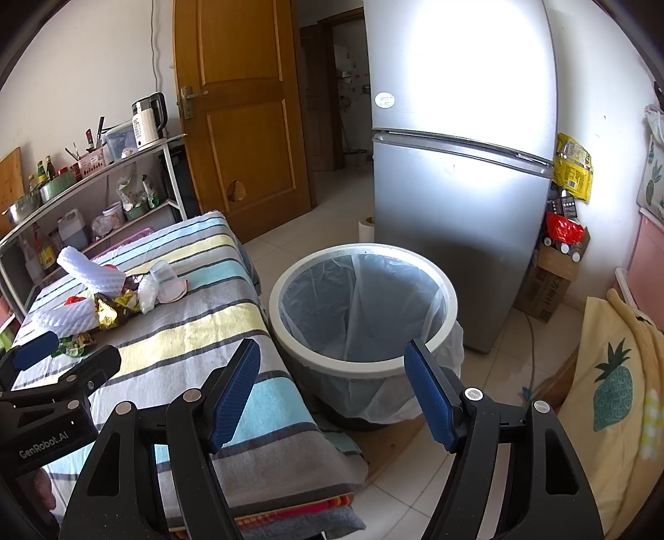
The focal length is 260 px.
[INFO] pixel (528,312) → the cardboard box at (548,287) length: 6.0 inches
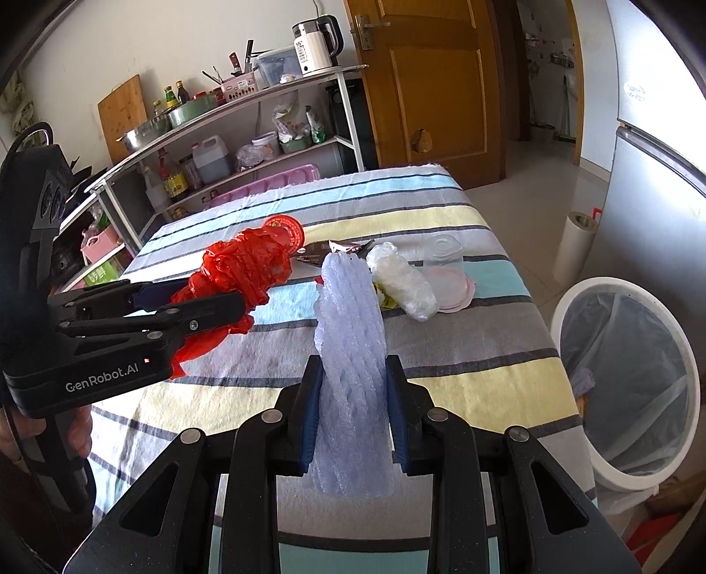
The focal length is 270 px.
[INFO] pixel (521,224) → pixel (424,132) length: 24.3 inches
